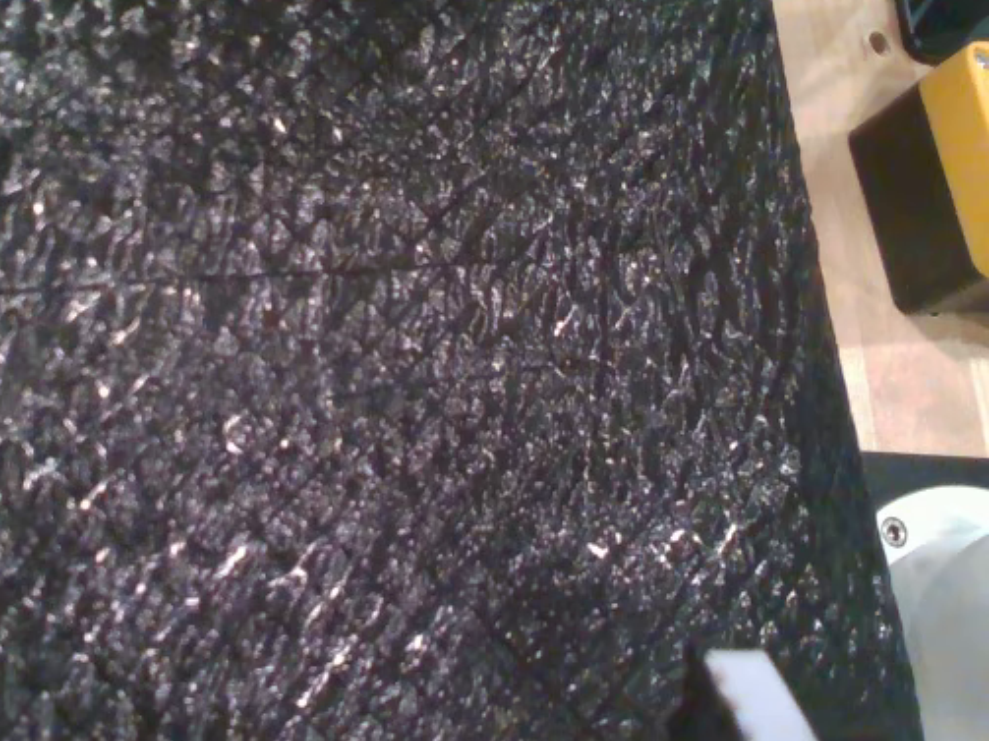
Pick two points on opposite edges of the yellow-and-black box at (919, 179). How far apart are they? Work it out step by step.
True span ≈ 7.2 cm
Endpoints: (919, 83), (919, 311)
Span in the image = 311 − 83 = 228 px
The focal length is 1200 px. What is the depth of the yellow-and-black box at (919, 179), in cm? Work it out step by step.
Depth = focal length × true span ÷ span in the image = 1200 × 7.2 ÷ 228 = 37.9 cm
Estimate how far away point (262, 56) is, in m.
0.261
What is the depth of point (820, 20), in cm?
42.5
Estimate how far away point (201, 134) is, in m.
0.249
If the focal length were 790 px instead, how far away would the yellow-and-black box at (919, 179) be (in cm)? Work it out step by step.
Depth = focal length × true span ÷ span in the image = 790 × 7.2 ÷ 228 = 24.9 cm
